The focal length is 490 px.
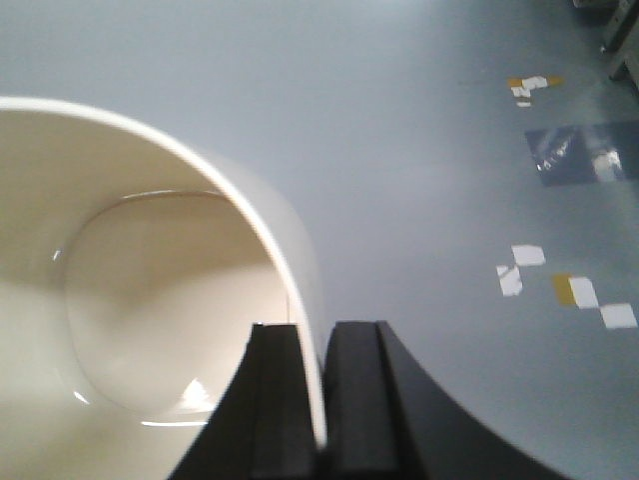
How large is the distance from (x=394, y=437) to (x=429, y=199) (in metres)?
1.21

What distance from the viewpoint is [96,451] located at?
16.4 centimetres

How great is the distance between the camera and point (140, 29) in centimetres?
170.1

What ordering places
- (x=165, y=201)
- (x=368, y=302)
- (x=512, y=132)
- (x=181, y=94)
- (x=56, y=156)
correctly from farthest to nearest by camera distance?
(x=181, y=94)
(x=512, y=132)
(x=368, y=302)
(x=165, y=201)
(x=56, y=156)

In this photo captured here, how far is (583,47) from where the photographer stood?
1443 millimetres

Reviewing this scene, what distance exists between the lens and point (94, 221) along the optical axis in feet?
0.57

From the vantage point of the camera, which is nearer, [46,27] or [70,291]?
[70,291]

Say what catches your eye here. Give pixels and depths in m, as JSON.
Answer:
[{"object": "glossy cream-white plastic bin", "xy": [151, 301], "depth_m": 0.180}]

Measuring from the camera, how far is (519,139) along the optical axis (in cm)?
130.8

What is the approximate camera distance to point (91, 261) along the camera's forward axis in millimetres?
176

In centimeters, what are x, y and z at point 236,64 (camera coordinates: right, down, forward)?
(-26.5, -51.0, 158.9)

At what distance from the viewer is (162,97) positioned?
1.54 m

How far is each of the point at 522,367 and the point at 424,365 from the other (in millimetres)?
196

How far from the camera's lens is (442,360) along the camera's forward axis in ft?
3.44

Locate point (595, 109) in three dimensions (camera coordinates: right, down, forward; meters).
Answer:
(0.737, -0.304, 1.328)

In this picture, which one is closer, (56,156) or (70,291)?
(56,156)

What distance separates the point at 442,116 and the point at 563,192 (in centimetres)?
37.6

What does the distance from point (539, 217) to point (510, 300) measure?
0.23m
